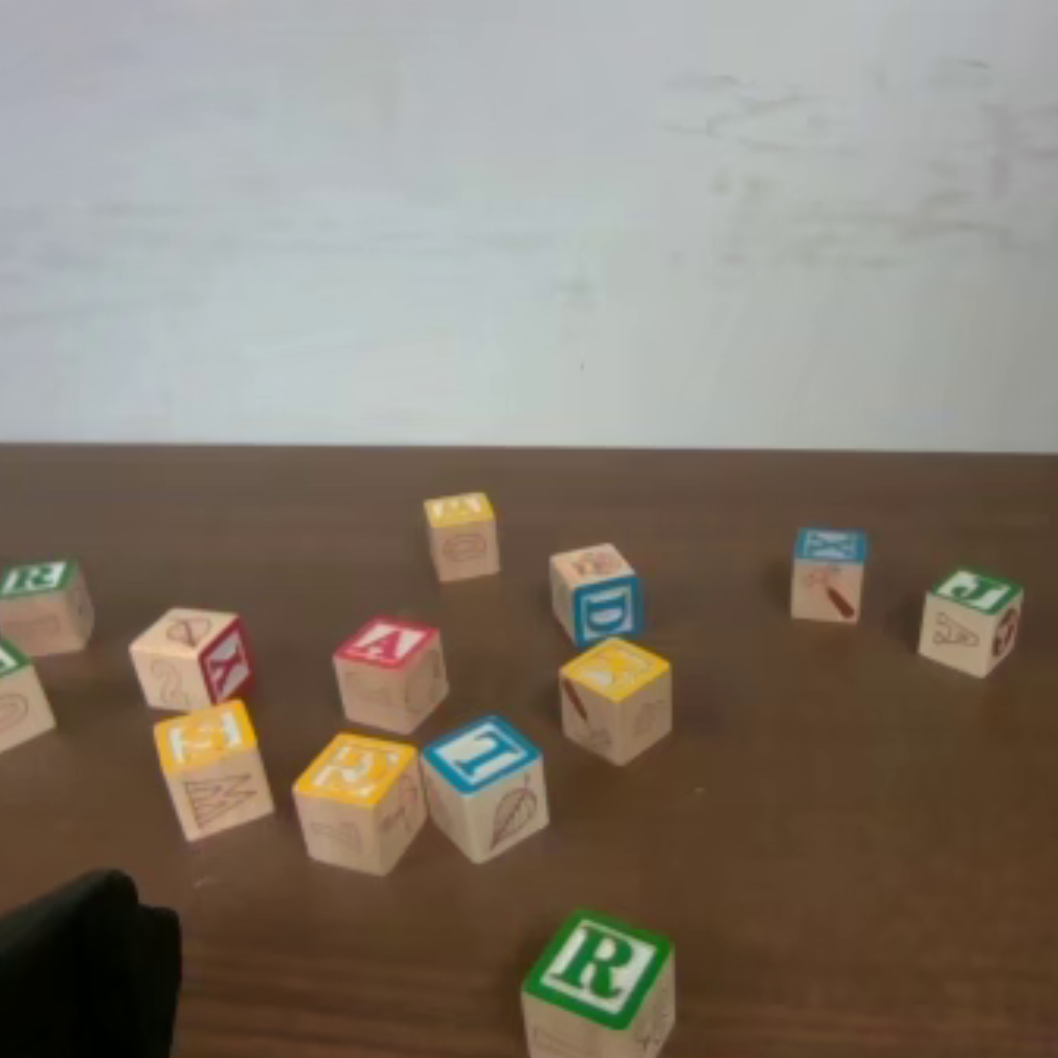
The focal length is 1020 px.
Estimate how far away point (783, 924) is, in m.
0.310
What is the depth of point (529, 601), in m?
0.484
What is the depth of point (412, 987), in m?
0.292
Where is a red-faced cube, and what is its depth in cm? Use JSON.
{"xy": [387, 660], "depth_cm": 38.8}
